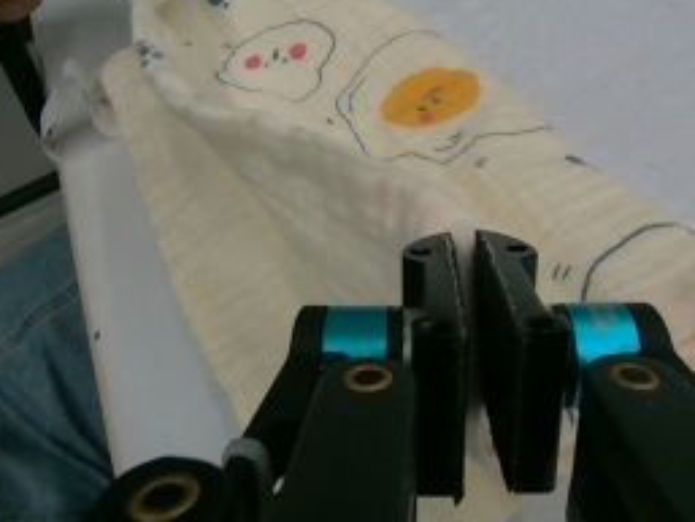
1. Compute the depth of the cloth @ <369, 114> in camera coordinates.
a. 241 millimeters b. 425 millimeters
a
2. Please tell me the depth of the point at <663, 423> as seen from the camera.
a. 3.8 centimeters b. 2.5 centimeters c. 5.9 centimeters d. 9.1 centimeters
c
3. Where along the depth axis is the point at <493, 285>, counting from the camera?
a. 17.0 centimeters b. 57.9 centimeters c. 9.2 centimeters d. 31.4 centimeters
c
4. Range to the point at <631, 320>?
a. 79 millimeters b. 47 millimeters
a
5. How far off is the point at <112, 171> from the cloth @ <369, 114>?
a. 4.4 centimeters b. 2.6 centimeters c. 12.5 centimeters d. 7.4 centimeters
c
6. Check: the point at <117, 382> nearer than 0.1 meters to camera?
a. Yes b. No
b
